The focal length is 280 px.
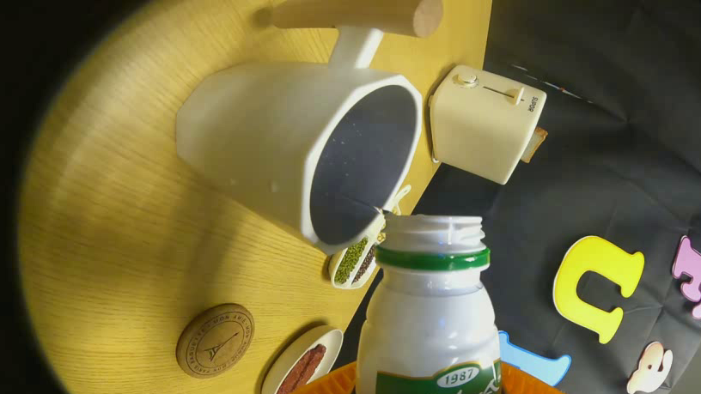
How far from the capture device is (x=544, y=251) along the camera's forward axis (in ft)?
1.846

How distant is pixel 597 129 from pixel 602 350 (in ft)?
2.518

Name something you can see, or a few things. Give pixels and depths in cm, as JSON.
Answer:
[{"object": "bottle", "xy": [429, 369], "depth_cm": 6.6}]

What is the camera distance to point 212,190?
0.169 m

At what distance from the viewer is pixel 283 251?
0.259 m

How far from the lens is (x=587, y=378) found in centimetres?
39.1

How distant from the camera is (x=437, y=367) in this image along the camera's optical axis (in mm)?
66

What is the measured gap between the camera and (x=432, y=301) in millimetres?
75

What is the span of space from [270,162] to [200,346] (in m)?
0.191

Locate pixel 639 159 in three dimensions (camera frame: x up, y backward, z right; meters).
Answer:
(0.207, -0.518, 0.841)

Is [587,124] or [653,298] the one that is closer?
[653,298]

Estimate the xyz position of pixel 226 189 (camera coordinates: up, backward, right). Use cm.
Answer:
(0.6, -11.7, -5.6)

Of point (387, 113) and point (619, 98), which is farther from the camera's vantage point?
point (619, 98)

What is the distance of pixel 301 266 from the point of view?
29.6 centimetres

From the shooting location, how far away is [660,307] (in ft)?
1.189

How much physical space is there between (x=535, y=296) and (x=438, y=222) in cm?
67.1

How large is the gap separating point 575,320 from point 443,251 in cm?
73.1

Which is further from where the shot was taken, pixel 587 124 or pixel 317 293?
pixel 587 124
